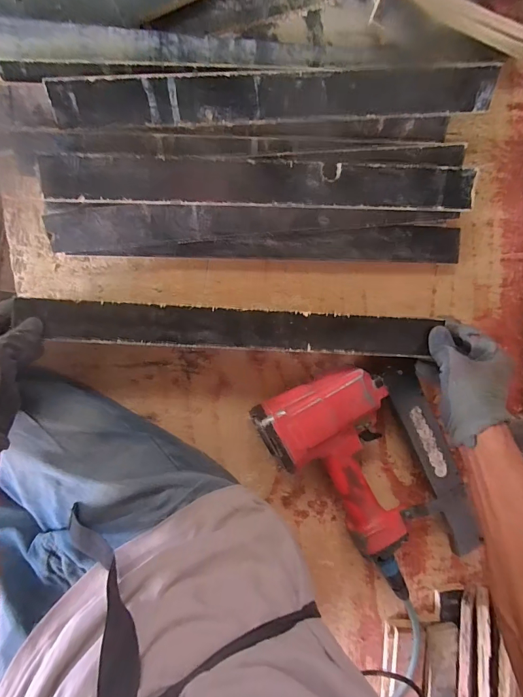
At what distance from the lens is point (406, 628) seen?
558 mm

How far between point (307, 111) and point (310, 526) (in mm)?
548

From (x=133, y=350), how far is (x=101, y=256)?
126mm

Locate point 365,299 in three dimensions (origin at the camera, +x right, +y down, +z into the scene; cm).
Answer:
(14.1, -6.7, 51.5)

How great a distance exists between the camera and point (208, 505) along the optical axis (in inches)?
16.48

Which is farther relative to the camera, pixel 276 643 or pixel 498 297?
pixel 498 297

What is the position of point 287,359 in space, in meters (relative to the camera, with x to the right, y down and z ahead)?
(0.036, 0.015, 0.517)

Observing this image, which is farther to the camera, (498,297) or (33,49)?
(498,297)

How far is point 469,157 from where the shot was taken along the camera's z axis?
501mm

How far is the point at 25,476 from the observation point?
42.7 centimetres

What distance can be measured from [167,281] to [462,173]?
0.381 m

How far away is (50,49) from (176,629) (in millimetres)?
594

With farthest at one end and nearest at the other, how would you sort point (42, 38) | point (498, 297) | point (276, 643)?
point (498, 297) → point (42, 38) → point (276, 643)

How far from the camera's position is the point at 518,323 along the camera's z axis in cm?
53.5

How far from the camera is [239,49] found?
43.1 centimetres

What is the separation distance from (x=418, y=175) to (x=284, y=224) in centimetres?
16.4

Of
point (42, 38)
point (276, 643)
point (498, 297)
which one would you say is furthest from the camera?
point (498, 297)

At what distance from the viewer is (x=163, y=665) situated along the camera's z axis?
304mm

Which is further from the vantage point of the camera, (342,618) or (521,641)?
(342,618)

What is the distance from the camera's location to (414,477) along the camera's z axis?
1.818ft

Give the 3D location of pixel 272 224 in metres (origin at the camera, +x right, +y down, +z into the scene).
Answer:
(0.014, -0.152, 0.462)

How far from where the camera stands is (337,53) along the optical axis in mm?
446

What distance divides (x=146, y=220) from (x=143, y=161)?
63mm
